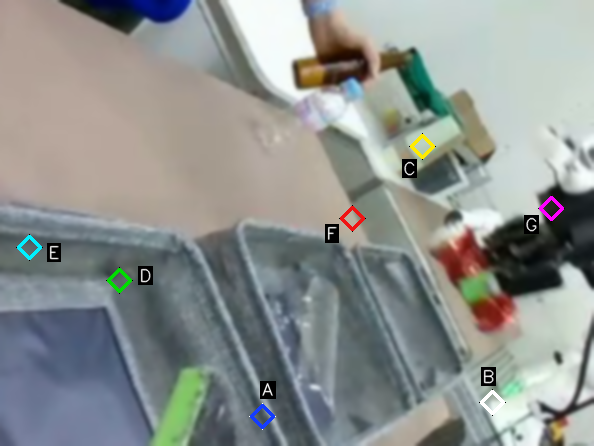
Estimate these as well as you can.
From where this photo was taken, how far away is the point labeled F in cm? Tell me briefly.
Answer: Estimated at 132.0 cm.
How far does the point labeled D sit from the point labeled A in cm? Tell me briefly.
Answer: Estimated: 15.6 cm.
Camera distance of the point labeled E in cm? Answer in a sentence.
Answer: It's 46.5 cm away.
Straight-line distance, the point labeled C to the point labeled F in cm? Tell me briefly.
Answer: Estimated: 118.1 cm.
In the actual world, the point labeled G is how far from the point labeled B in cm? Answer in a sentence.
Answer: That's roughly 153.5 cm.
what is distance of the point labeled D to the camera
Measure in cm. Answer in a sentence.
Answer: That's 58.4 cm.
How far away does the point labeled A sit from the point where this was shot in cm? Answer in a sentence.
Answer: The point labeled A sits about 54.1 cm away.
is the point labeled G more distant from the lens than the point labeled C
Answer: no
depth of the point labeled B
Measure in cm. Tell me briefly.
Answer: Around 213.9 cm.
